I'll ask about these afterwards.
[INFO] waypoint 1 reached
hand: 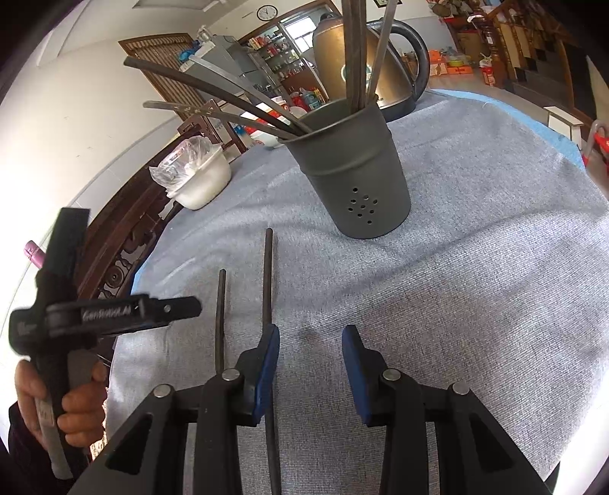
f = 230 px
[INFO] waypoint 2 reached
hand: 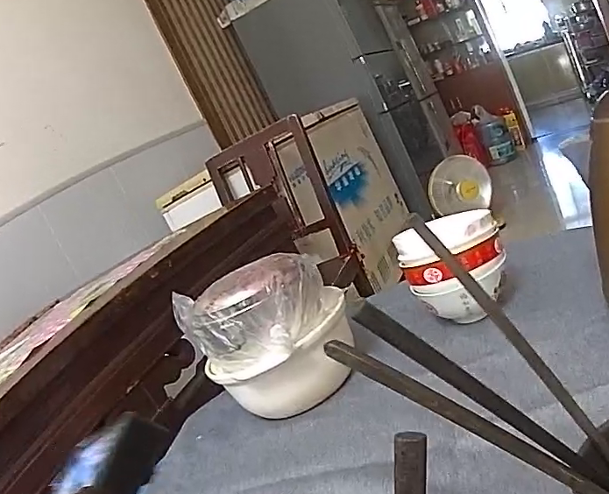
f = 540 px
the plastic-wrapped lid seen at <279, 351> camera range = 0.536 m.
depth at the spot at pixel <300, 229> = 1.762 m.
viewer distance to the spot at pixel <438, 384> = 0.492 m.
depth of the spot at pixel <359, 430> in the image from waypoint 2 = 0.487 m.
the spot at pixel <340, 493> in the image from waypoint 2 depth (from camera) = 0.412 m.
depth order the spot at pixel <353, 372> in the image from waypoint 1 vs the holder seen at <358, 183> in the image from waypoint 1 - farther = The holder seen at <358, 183> in the image from waypoint 1.
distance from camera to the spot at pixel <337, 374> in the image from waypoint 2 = 0.579 m.
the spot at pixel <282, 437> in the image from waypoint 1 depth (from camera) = 0.121 m.
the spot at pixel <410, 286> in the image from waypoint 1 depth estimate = 0.139 m.
